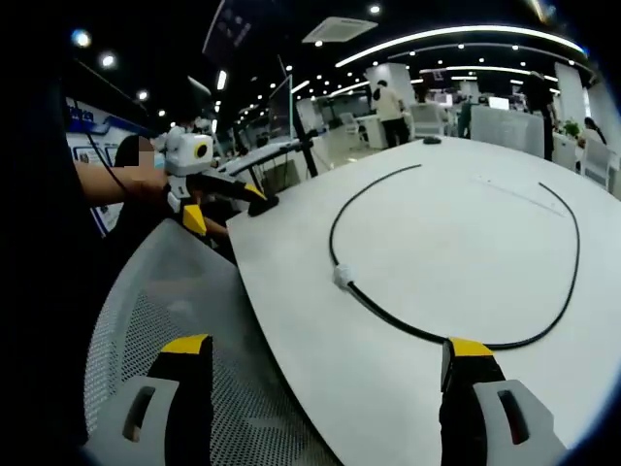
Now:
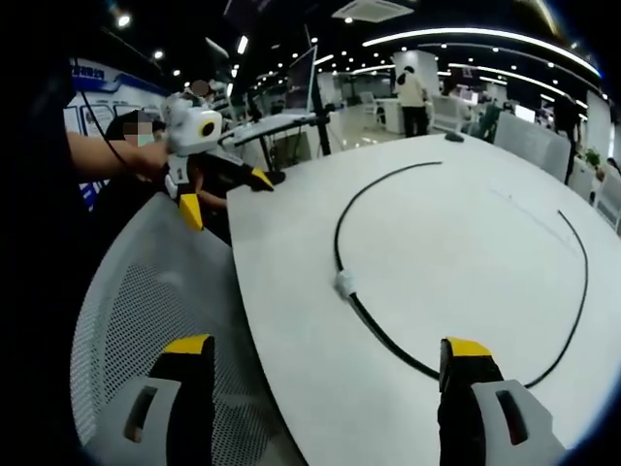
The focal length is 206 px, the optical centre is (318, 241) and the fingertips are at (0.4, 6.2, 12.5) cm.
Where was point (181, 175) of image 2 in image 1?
[182, 191]
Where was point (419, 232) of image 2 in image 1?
[409, 226]
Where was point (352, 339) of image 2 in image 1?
[355, 325]
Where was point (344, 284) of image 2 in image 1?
[341, 275]
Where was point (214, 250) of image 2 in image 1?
[222, 271]
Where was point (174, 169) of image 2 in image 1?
[175, 187]
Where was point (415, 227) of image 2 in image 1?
[404, 223]
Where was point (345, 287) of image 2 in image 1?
[343, 278]
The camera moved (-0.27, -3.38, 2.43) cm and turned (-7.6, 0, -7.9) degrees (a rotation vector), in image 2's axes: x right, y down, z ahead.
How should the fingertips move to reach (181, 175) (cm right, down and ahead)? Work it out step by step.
Same point in image 1: (182, 191)
Lens distortion: too large to triangulate
Depth: about 21.7 cm
Right of the camera: about -18.0 cm
Down from the camera: about -8.7 cm
Offset = (right, down, depth) - fingertips = (-18.0, -8.7, 21.7) - (0.4, 6.2, 12.5) = (-18.4, -14.9, 9.2) cm
Would the fingertips close on that exact spot? no
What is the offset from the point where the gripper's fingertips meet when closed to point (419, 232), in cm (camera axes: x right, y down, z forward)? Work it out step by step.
Same point in image 1: (409, 226)
Lens distortion: small
Corrected for the turn = (409, 226) rotated by (7.6, 0, 7.9) degrees = (413, 211)
Parallax in y = 211 - 232 = -21 px
Pixels from centre = 211 - 241 = -30 px
Depth = (focal length * move down - pixels from centre * move ahead) / parallax = (206 * (-3.38) - (-30) * 2.43) / (-21) = (-696.28 - (-72.9)) / (-21) = -623.38 / (-21) = 29.7 cm
Right of the camera: about 15.9 cm
Down from the camera: about -1.4 cm
Offset = (right, down, depth) - fingertips = (15.9, -1.4, 29.7) - (0.4, 6.2, 12.5) = (15.5, -7.6, 17.2) cm
Would the fingertips close on that exact spot? no
